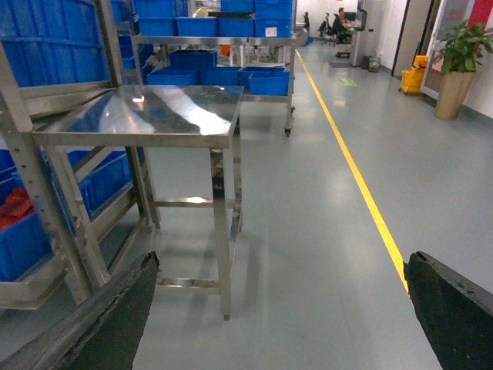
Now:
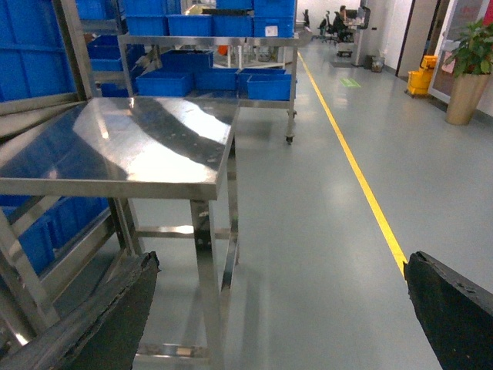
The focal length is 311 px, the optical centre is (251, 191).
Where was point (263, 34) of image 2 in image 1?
[263, 34]
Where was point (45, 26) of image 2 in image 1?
[88, 26]
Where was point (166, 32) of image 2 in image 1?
[175, 33]
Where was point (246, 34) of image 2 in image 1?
[248, 34]
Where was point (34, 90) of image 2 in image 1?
[79, 77]
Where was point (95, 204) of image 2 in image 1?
[120, 179]
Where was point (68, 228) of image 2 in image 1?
[100, 195]
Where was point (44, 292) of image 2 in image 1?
[92, 231]
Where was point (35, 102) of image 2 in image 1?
[81, 85]
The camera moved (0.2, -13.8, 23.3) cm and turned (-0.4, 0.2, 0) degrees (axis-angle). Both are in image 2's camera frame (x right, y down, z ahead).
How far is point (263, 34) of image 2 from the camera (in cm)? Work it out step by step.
Same point in image 1: (263, 34)
Lens distortion: small
Corrected for the turn = (263, 34) rotated by (0.4, -0.2, 0) degrees = (262, 31)
Parallax in y = 31 − 34 = -3 px, too small to triangulate
Depth by eye ≈ 253.8 cm
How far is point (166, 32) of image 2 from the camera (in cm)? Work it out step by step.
Same point in image 1: (175, 33)
Lens distortion: small
Corrected for the turn = (175, 33) rotated by (0.4, -0.2, 0) degrees = (174, 30)
Parallax in x = 174 − 166 = 8 px, too small to triangulate
Depth by eye ≈ 254.6 cm
